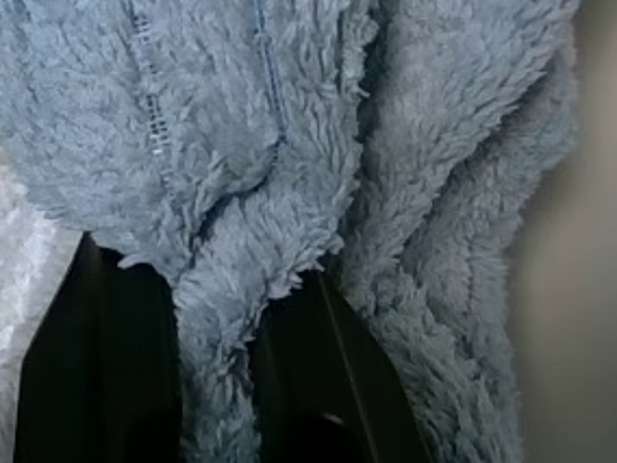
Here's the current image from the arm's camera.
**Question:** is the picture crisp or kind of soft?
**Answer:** kind of soft and low-res

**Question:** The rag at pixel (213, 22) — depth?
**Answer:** 0.104 metres

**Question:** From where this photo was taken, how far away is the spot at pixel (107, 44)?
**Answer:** 0.103 metres

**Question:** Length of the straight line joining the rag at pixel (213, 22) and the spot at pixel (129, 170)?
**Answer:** 0.021 metres

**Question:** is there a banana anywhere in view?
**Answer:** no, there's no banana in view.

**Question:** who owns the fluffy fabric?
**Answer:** can't tell from a photo

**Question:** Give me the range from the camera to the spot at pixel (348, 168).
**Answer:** 0.110 metres

